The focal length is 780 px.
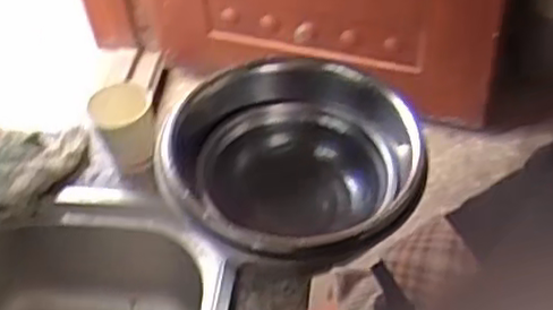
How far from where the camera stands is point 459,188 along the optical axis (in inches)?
79.11

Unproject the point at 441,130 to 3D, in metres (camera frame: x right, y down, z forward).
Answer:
(0.440, -0.065, 2.087)

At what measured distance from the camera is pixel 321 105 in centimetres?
89.0

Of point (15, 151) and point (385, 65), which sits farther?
point (385, 65)

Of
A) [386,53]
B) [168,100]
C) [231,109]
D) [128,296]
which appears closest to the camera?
[231,109]

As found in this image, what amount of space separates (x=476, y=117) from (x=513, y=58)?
178 millimetres

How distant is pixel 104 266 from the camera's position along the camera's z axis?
928 mm

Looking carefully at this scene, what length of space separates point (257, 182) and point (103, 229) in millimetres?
187

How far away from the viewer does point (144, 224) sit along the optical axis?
0.893 m

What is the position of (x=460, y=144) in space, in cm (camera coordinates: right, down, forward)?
(48.8, -2.9, 206.8)

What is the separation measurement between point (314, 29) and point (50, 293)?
1214 mm

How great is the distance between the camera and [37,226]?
894mm

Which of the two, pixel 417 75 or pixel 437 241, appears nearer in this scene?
pixel 437 241

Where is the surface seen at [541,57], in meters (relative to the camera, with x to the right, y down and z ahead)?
(0.691, -0.256, 2.041)

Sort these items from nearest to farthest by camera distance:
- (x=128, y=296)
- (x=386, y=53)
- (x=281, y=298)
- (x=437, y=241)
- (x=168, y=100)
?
(x=437, y=241) → (x=281, y=298) → (x=128, y=296) → (x=386, y=53) → (x=168, y=100)

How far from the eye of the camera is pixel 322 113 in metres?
0.893

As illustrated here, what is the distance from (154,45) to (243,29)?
0.617m

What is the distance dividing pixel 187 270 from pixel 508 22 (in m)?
1.332

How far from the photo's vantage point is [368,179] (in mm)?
828

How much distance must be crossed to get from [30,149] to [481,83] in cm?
135.4

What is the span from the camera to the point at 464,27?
1.906 m

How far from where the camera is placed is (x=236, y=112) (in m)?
0.886

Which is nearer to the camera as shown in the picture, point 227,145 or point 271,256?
point 271,256
